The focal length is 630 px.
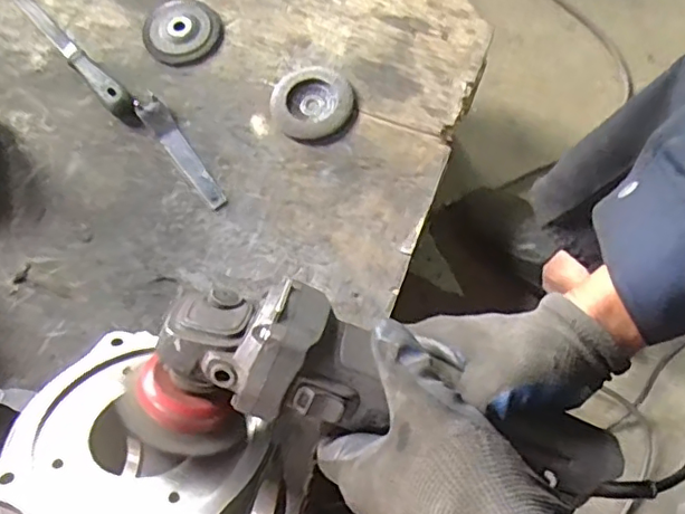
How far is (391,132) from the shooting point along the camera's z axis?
72.6 cm

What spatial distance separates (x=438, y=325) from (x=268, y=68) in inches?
19.82

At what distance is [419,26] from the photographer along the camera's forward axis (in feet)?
2.551

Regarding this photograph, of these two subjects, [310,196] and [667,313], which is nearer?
[667,313]

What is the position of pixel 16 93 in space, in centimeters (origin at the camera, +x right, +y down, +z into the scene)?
(-40.5, -20.3, 78.1)

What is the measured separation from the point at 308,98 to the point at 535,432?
1.676 ft

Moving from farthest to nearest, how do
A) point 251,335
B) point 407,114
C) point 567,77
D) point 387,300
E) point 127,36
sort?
point 567,77
point 127,36
point 407,114
point 387,300
point 251,335

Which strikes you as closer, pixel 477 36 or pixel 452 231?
pixel 477 36

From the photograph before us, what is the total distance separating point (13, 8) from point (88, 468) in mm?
704

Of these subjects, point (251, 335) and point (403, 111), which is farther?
point (403, 111)

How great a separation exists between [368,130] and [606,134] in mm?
271

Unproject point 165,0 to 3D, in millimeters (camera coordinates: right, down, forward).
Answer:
(-232, -338, 828)

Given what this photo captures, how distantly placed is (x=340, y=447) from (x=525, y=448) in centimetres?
10.6

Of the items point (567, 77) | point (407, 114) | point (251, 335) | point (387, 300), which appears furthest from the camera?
point (567, 77)

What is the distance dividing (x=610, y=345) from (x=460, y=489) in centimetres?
13.1

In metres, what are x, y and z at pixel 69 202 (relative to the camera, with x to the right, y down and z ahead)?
(-0.313, -0.062, 0.723)

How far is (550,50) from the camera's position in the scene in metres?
0.969

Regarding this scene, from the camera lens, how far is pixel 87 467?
0.380 metres

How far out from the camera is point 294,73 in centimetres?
76.7

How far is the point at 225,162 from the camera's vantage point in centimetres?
73.5

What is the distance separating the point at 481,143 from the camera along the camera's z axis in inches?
36.66

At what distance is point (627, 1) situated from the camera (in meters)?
1.025

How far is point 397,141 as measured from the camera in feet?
2.364
